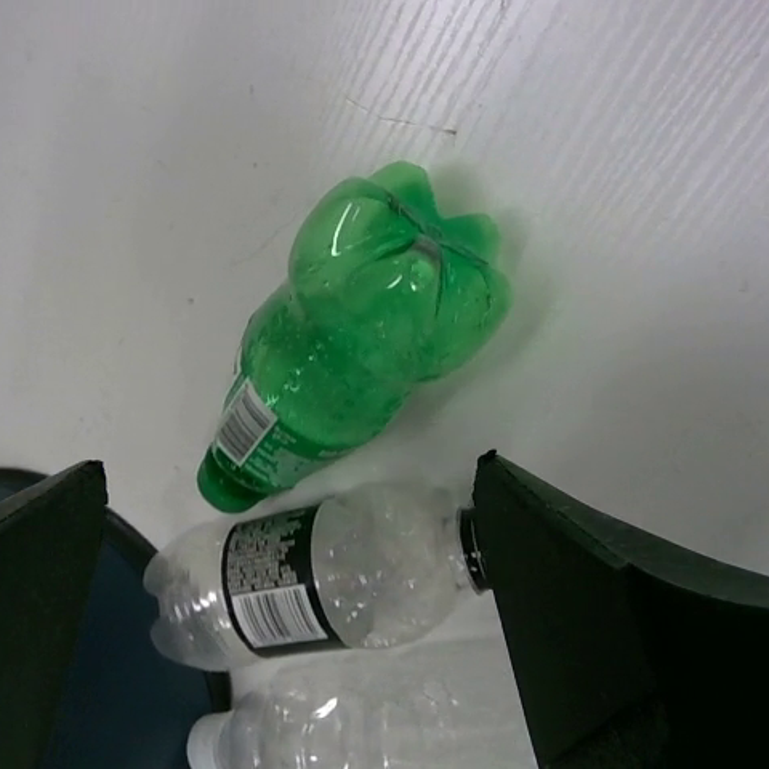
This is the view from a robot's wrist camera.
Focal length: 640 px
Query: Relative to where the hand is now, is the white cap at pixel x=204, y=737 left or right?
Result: left
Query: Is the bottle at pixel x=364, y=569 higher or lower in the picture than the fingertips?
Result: lower
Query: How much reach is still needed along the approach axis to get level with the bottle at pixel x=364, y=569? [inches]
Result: 0.7 inches
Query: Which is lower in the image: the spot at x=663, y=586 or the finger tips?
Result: the spot at x=663, y=586
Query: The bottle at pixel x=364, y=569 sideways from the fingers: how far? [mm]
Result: 24 millimetres right
